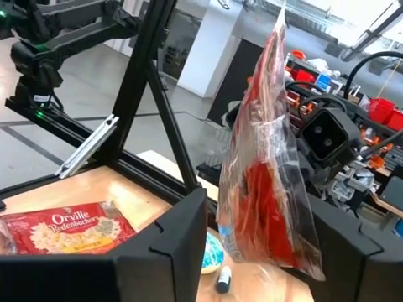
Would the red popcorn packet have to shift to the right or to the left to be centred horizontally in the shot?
right

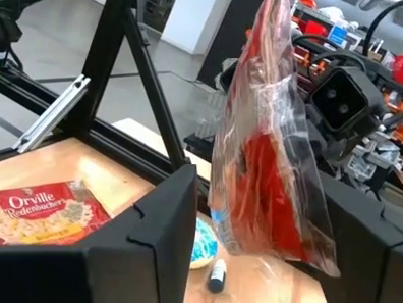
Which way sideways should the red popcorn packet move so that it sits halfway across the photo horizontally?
right

